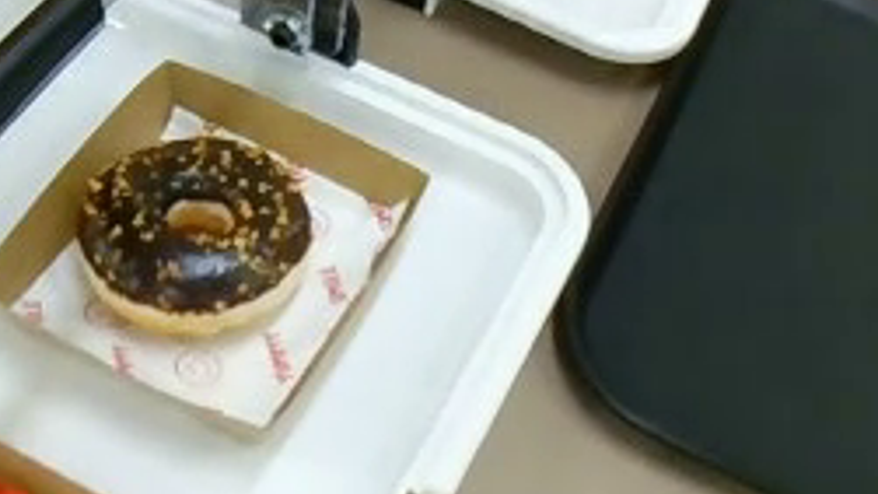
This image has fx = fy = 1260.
Prompt: What's the chocolate donut near column 194, row 229's width (centimeters)? Just the number.
Response: 9.2

Prompt: The black tray near column 848, row 289 — depth (centimeters)? Just the number.
Response: 55.4

